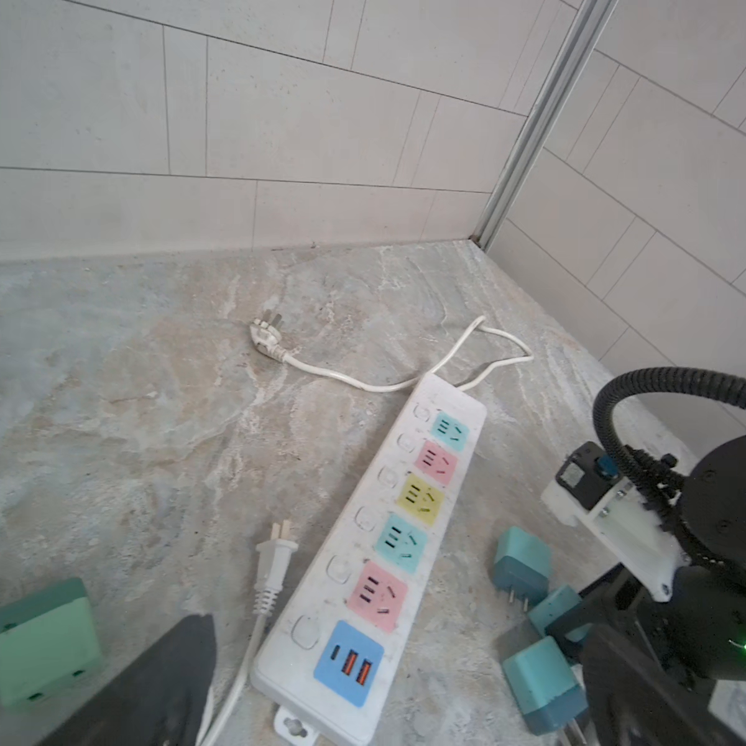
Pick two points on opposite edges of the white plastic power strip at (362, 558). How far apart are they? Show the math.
Physical span ≈ 7.6 cm
Opposite edges: (323, 544), (426, 581)
Apparent span = √((426 - 323)² + (581 - 544)²) = 109 px
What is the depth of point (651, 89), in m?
0.577
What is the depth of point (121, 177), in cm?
41.1
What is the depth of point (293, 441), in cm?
36.4
